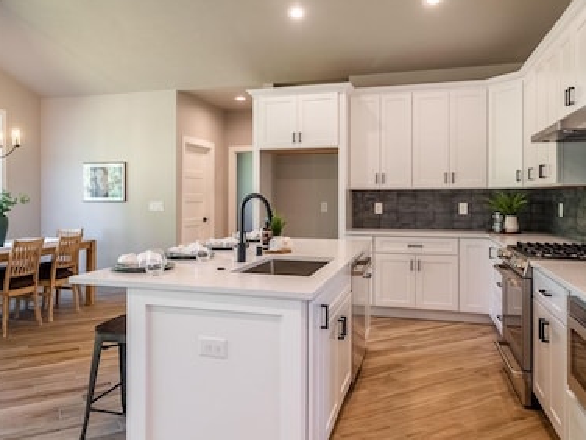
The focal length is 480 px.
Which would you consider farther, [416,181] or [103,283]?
[416,181]

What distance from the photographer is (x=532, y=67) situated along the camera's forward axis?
4078mm

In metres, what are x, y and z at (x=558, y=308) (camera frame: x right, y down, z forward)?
(1.28, 0.42, 2.43)

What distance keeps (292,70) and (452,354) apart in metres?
3.62

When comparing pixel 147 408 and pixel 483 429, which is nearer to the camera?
pixel 147 408

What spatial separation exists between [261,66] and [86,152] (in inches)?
116

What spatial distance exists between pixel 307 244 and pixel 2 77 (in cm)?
528

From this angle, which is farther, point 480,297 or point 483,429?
point 480,297

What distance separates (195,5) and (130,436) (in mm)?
4138

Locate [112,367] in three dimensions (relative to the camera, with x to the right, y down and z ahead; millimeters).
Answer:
(-1342, 1088, 3518)

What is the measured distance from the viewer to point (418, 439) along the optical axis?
2.62m

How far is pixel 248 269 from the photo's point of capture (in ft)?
8.44

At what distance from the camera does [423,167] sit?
5221 mm

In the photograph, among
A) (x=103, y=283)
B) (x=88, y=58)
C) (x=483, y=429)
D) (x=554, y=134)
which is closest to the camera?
(x=103, y=283)

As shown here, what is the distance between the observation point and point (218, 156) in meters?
7.66

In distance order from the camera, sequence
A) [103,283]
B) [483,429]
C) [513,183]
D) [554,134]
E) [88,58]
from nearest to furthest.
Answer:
[103,283] → [483,429] → [554,134] → [513,183] → [88,58]

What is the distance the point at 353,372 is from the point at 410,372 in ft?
2.12

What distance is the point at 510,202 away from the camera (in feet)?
16.1

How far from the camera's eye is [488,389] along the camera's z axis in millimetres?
3312

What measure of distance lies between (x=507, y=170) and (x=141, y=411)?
396 cm

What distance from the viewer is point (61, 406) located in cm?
289

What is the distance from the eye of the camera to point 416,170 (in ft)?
17.2

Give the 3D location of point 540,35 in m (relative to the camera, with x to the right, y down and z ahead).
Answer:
(2.46, -1.86, 4.89)
